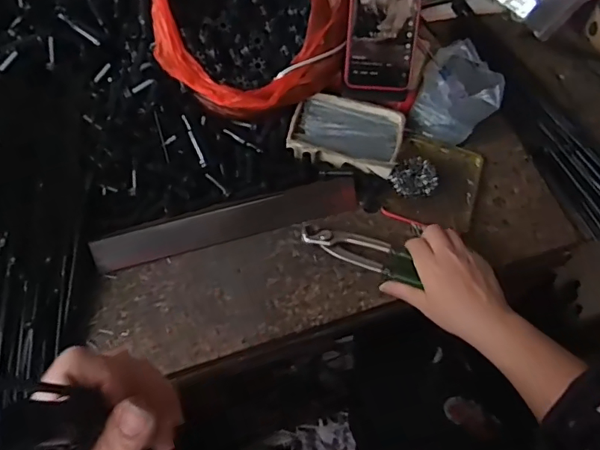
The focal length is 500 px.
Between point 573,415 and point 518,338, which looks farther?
point 518,338

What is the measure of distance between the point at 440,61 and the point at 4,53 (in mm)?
510

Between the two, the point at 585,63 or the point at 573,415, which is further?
the point at 585,63

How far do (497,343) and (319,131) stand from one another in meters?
0.309

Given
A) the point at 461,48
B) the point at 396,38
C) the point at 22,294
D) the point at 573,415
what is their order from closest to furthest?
the point at 573,415 < the point at 22,294 < the point at 396,38 < the point at 461,48

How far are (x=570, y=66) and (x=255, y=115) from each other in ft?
1.480

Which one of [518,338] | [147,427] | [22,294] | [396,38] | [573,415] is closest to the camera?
[147,427]

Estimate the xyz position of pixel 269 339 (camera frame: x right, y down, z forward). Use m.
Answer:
(-0.030, 0.113, 0.505)

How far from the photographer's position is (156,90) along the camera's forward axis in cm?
57.3

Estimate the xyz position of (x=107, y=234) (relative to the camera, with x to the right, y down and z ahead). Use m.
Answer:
(-0.202, 0.010, 0.539)

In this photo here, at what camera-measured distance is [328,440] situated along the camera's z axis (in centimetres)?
114.6

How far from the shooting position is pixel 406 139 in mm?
627

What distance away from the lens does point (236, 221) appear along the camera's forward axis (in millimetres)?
550

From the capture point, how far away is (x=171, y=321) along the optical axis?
513 mm

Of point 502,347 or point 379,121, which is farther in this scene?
point 379,121

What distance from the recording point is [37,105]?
0.564 metres

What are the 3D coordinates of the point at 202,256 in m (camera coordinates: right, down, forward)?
(-0.105, 0.034, 0.550)

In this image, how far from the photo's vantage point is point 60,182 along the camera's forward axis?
0.533m

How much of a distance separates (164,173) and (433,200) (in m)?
0.307

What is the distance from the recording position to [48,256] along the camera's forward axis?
0.503 metres

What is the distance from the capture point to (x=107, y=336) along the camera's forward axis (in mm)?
506

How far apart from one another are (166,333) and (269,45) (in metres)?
0.329

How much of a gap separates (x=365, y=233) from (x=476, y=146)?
19.5cm
